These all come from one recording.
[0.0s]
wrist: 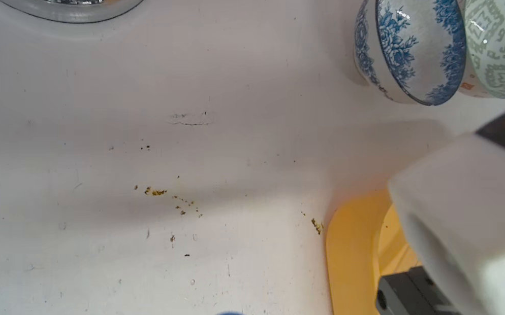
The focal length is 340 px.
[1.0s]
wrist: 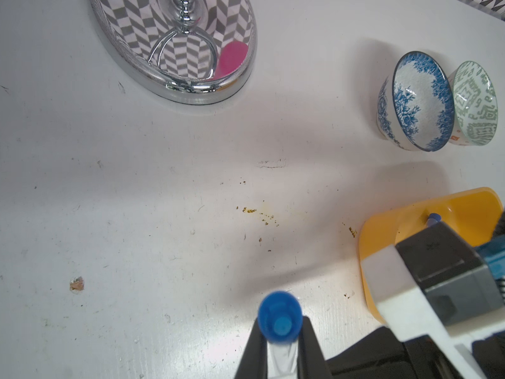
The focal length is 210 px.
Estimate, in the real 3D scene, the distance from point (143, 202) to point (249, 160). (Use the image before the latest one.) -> 0.094 m
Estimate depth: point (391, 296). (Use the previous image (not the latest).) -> Approximately 0.146 m.
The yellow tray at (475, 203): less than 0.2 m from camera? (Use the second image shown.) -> no
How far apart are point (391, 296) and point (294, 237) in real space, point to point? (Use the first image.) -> My estimate is 0.158 m.
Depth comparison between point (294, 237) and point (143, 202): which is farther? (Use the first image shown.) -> Point (294, 237).
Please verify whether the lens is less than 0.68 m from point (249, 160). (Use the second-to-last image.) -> yes
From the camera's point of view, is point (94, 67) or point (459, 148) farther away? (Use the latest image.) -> My answer is point (459, 148).
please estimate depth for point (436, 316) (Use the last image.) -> 0.085 m.
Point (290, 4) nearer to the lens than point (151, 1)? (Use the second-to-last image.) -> no
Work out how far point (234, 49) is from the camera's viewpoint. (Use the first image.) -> 0.285 m, roughly.
